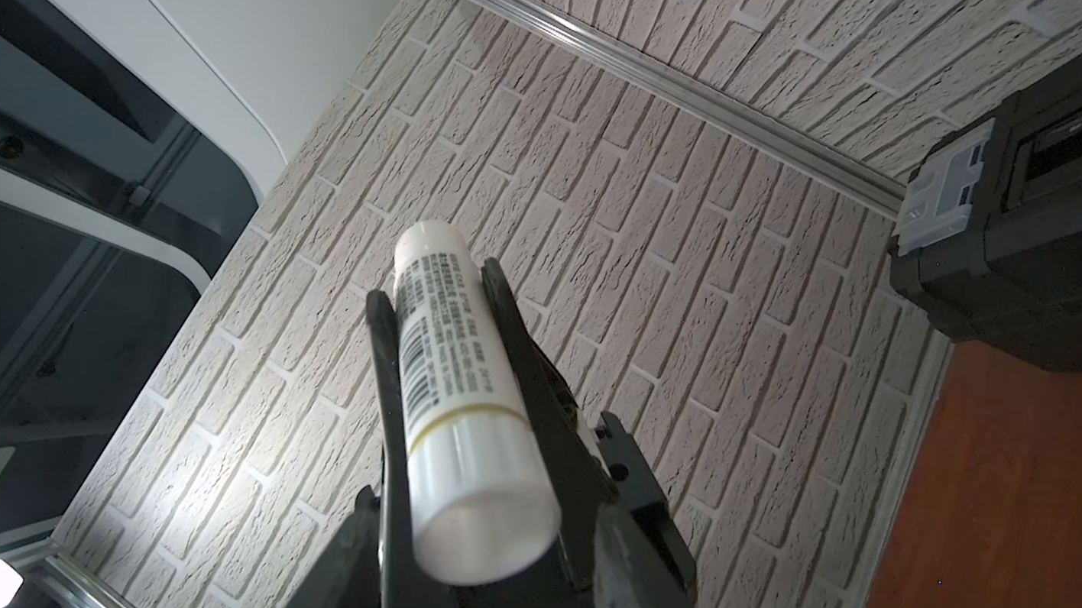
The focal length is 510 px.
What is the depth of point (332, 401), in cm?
75.7
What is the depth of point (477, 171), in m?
0.841
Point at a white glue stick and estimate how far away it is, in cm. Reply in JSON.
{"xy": [486, 508], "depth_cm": 8.2}
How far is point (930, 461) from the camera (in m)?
0.620
